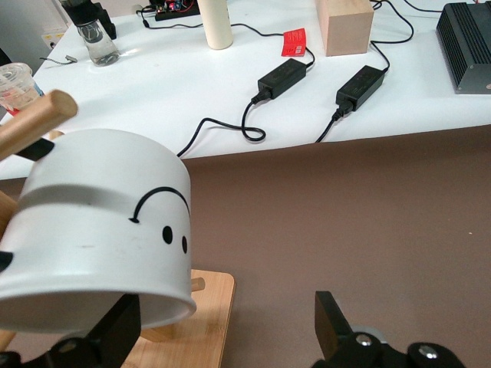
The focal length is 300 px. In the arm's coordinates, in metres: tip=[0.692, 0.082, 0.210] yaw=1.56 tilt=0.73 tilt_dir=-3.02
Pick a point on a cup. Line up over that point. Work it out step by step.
Cup: pixel (100, 222)
Going straight down, the gripper lands at: (264, 353)
Error right in the picture ≈ -0.043 m
Error up in the picture ≈ 0.016 m
Picture right, in the arm's axes = (cos(yaw), sin(yaw)) = (cos(1.56), sin(1.56)) = (0.011, 1.000)
Picture up, in the arm's axes = (-sin(yaw), cos(yaw)) = (-1.000, 0.011)
Move = error right · picture right + error up · picture up = -0.043 · (0.011, 1.000) + 0.016 · (-1.000, 0.011) = (-0.016, -0.043) m
Goal = tip + move = (0.692, 0.082) + (-0.016, -0.043) = (0.676, 0.039) m
Distance to move = √((-0.016)² + (-0.043)²) = 0.046 m
Lined up before the move (within 0.02 m)? 0.046 ≥ 0.02, so no
